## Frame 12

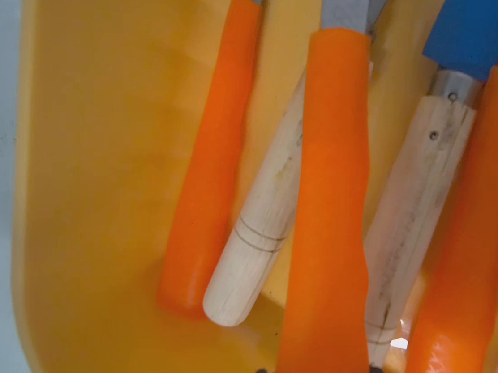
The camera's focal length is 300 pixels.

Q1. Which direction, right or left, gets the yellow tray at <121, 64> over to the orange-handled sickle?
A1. Right.

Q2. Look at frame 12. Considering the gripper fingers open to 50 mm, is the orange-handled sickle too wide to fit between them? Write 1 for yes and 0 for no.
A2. 0

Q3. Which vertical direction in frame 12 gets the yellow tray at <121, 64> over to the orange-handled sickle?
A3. Down.

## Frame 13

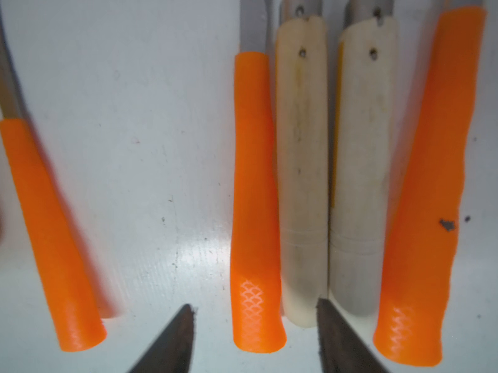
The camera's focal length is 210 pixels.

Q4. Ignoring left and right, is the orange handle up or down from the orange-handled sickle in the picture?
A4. Down.

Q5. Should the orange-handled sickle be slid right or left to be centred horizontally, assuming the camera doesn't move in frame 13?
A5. Left.

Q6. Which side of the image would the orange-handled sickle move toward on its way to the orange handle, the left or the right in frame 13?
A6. Left.

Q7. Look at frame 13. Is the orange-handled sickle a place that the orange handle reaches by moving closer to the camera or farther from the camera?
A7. Closer.

